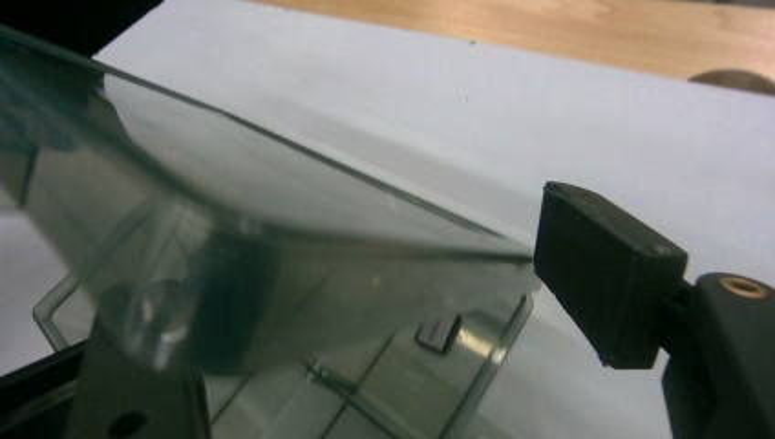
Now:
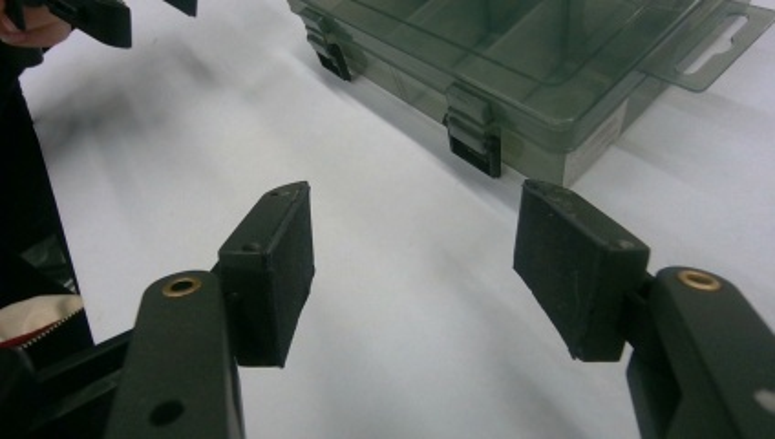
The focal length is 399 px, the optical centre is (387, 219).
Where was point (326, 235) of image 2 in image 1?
out of view
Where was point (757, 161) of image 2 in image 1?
out of view
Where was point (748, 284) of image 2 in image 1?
out of view
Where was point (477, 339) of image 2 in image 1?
out of view
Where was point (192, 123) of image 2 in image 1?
out of view
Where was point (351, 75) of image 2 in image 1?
hidden
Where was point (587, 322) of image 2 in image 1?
on the gripper
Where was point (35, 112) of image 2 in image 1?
out of view
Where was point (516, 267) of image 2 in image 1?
on the gripper
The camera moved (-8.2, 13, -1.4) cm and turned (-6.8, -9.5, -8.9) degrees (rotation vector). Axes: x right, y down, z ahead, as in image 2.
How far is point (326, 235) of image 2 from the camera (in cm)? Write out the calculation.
In image 1: out of view, so can't triangulate
Depth by eye ≈ 19.2 cm
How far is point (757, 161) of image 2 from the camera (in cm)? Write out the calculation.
In image 1: out of view, so can't triangulate
Depth by eye ≈ 14.5 cm
